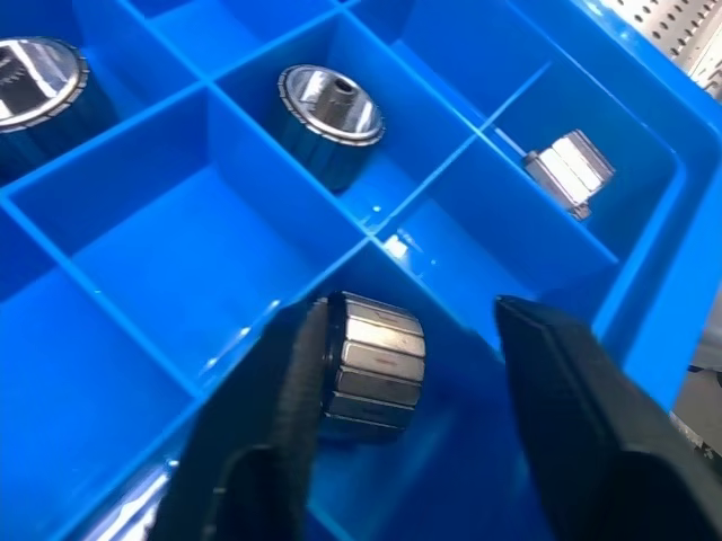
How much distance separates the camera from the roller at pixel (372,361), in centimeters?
Approx. 9.8cm.

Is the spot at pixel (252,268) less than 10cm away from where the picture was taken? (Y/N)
N.

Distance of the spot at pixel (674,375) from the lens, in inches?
Approx. 3.9in.

